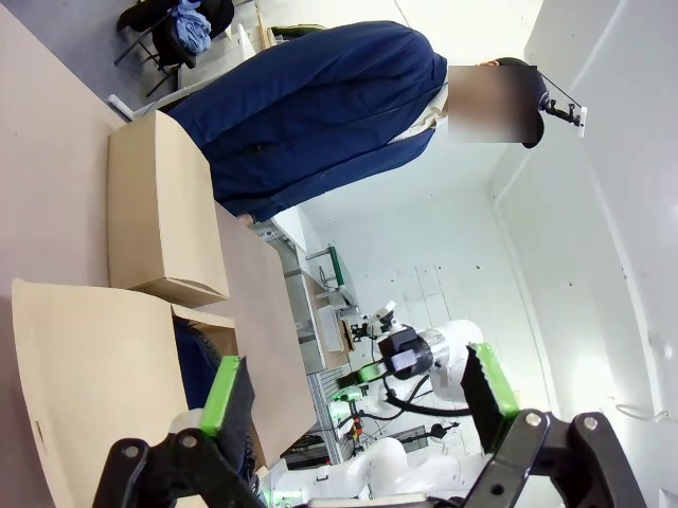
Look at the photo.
[INFO] the closed box @ x=159, y=212 z-depth: 0.41 meters
[INFO] the flap lid @ x=85, y=370 z-depth: 0.25 meters
[INFO] the surface at x=569, y=279 z-depth: 2.53 meters
[INFO] the surface at x=563, y=66 z-depth: 1.98 meters
